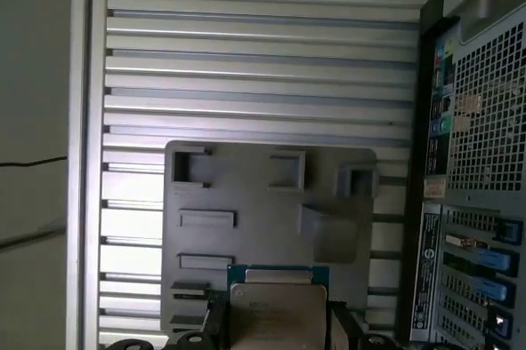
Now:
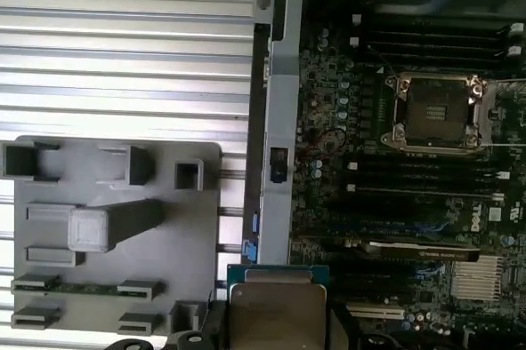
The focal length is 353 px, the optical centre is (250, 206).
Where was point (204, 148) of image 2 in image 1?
[362, 154]
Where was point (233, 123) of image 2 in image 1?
[388, 130]
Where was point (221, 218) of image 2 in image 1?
[373, 224]
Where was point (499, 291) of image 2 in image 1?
out of view
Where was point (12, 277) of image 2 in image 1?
[158, 285]
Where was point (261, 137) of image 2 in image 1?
[424, 143]
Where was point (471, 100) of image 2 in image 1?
out of view
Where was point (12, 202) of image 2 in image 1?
[161, 208]
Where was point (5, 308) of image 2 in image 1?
[151, 317]
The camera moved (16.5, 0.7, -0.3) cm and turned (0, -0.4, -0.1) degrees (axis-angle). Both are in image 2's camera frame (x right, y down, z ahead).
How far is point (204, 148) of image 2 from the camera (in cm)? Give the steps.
Same point in image 1: (362, 154)
Lens distortion: small
With the camera's turn undone = (362, 154) rotated by (0, 0.4, 0.1) degrees = (365, 154)
Disparity in x = 365 - 204 = 161 px
Pixels from centre = 365 - 250 = 115 px
Depth = (focal length * move right - pixels from centre * move ahead) / disparity = (353 * 16.5 - 115 * (-0.3)) / 161 = (5824.5 - (-34.5)) / 161 = 5859 / 161 = 36.4 cm
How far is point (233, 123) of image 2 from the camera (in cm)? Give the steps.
Same point in image 1: (388, 130)
Lens distortion: small
With the camera's turn undone = (388, 130) rotated by (0, 0.4, 0.1) degrees = (391, 130)
Disparity in x = 391 - 233 = 158 px
Pixels from centre = 391 - 250 = 141 px
Depth = (focal length * move right - pixels from centre * move ahead) / disparity = (353 * 16.5 - 141 * (-0.3)) / 158 = (5824.5 - (-42.3)) / 158 = 5866.8 / 158 = 37.1 cm
